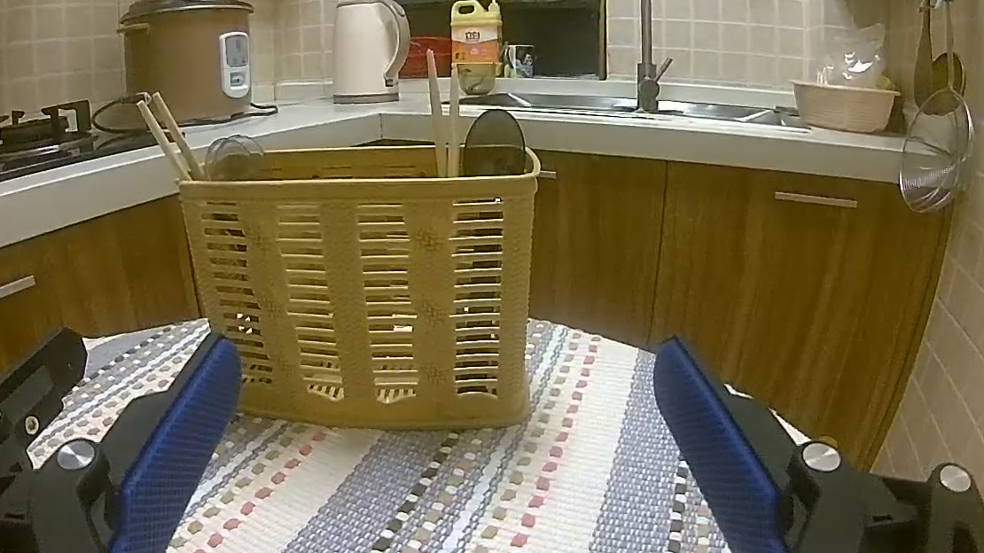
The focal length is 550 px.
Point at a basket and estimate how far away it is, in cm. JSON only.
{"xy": [357, 279], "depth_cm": 26.9}
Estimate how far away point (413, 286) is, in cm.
26.9
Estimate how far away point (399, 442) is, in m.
0.283
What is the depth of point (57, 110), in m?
0.639
